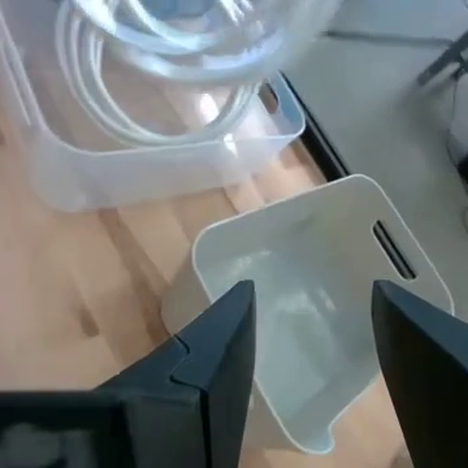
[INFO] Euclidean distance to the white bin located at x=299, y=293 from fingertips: 0.251 m
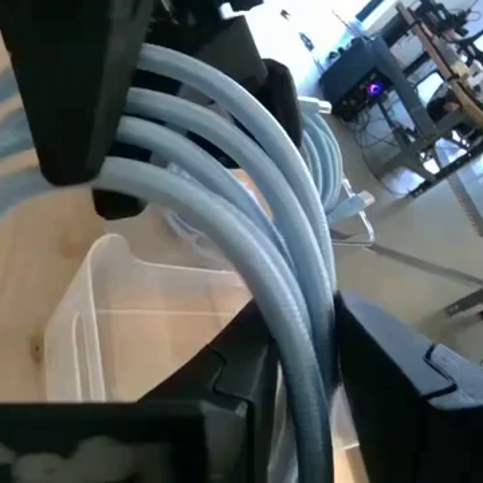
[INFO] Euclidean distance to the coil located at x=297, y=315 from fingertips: 0.025 m
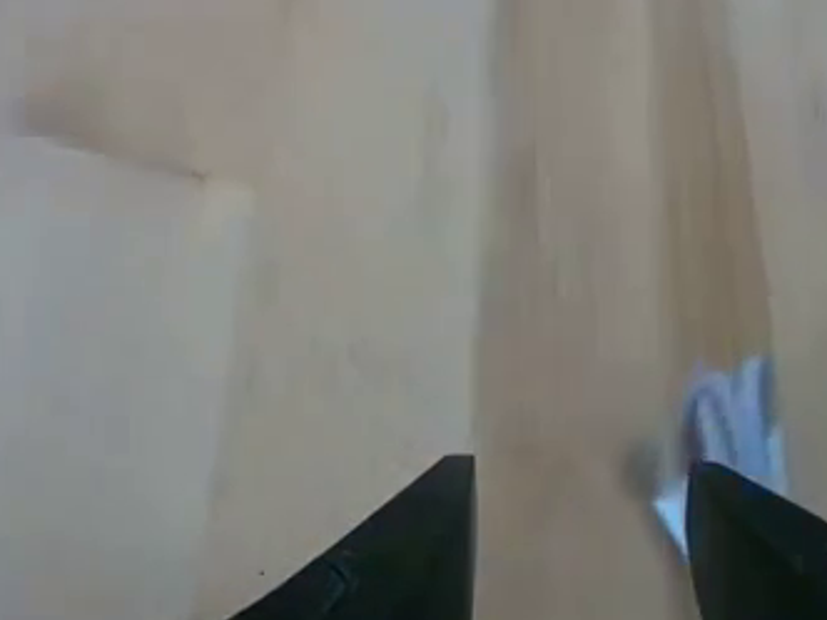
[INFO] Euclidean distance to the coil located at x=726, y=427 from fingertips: 0.091 m
